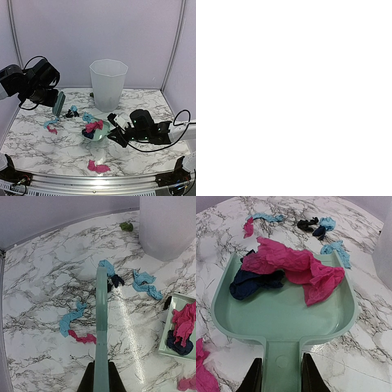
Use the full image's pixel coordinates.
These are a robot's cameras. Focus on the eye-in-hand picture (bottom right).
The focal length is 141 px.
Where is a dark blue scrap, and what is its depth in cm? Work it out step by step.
Pixel: (249, 283)
Edges: (231, 282), (282, 286)
Span in pixels = √((282 − 231)² + (286 − 282)²) = 51 px
True span ≈ 5.7 cm
Depth = focal length × true span ÷ span in pixels = 141 × 5.7 ÷ 51 = 15.8 cm
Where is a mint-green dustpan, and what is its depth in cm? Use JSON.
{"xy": [282, 318], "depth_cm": 14.0}
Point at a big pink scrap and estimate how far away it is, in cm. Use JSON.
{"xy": [298, 265], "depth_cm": 13.6}
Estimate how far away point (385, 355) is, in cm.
17.3
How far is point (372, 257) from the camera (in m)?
0.274
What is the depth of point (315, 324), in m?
0.133
